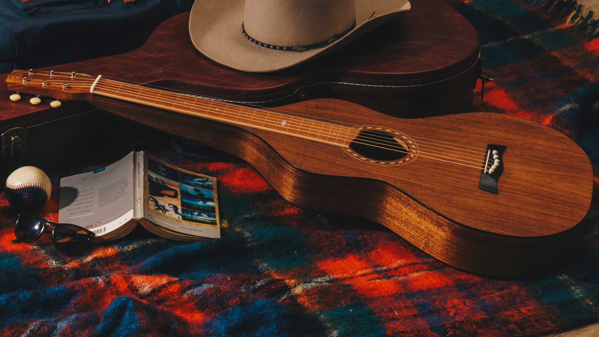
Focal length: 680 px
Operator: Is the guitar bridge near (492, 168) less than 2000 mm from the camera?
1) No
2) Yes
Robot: 2) Yes
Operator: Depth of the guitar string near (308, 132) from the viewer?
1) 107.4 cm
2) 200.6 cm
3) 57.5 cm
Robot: 1) 107.4 cm
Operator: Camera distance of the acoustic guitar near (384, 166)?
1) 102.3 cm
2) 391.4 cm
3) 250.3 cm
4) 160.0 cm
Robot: 1) 102.3 cm
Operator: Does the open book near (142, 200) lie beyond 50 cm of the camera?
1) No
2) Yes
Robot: 2) Yes
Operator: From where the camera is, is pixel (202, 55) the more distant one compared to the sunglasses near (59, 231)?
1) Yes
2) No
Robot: 1) Yes
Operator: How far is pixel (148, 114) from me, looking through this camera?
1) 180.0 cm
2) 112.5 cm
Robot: 2) 112.5 cm
